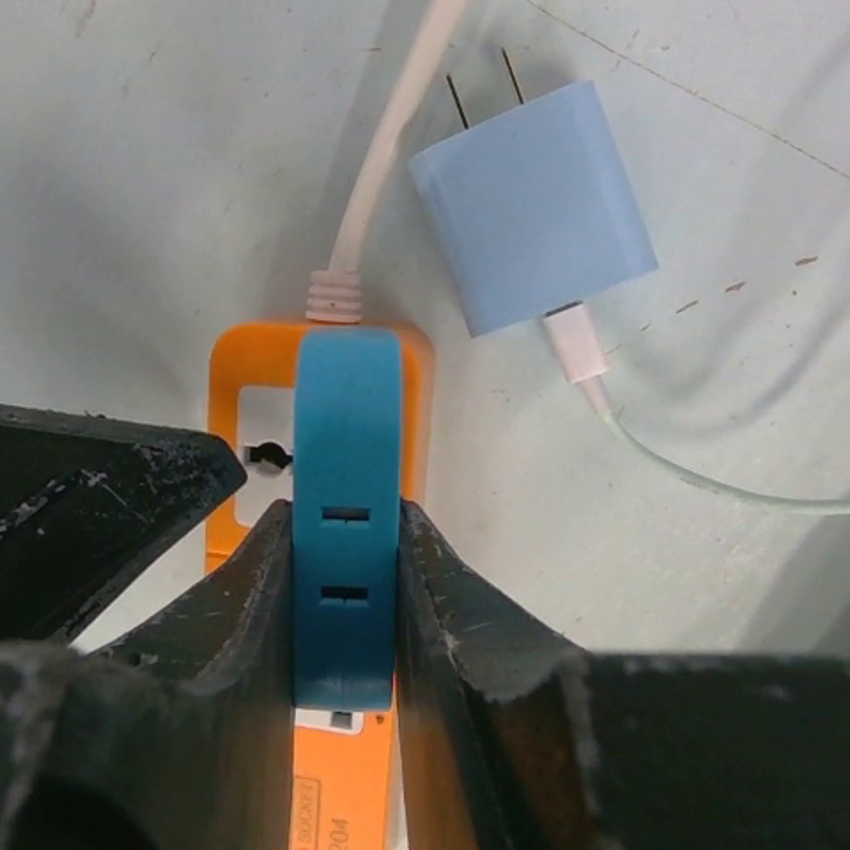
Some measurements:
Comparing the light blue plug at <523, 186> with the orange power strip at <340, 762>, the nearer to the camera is the light blue plug.
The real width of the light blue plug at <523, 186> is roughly 3.9 cm.
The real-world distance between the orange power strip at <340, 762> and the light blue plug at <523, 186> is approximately 14.0 cm.
